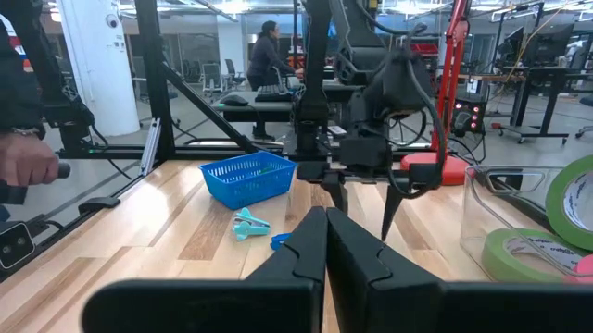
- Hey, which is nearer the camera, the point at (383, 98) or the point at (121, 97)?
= point at (383, 98)
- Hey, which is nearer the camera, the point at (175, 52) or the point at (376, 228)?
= point at (376, 228)
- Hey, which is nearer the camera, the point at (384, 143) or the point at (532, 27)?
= point at (384, 143)
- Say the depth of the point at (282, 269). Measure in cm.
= 6.2
